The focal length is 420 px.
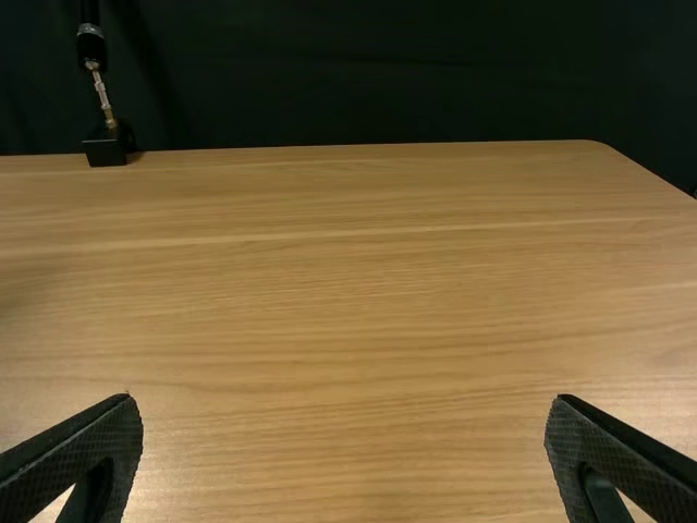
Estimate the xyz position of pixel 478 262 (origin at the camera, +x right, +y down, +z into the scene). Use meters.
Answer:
(0.124, -0.001, 0.383)

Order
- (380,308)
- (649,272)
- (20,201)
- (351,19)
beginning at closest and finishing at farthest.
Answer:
(380,308) → (649,272) → (20,201) → (351,19)

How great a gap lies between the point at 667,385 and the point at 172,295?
1.187ft

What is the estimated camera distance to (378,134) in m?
0.672

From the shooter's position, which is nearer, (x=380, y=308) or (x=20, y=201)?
(x=380, y=308)

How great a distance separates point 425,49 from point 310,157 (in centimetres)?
23.5

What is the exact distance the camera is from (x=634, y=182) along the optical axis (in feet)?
1.692

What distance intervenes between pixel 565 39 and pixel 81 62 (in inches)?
25.75

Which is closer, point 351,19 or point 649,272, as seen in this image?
point 649,272

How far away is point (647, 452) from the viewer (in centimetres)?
6.5

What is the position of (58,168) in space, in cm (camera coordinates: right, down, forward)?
(-36.3, -12.2, 53.6)

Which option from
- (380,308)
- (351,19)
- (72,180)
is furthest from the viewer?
(351,19)

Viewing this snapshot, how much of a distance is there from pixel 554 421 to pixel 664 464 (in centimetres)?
3.0

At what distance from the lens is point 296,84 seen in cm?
62.5

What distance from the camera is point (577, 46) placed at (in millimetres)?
609

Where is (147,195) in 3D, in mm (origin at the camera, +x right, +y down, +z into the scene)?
(-221, -77, 481)

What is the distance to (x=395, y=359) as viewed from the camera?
0.958 ft

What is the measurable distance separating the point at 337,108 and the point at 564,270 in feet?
1.375

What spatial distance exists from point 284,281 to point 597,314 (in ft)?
0.824

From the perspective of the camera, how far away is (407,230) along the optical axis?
0.424 metres

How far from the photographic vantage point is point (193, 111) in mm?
641

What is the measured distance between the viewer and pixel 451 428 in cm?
25.0

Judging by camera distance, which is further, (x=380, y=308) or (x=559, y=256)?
(x=559, y=256)
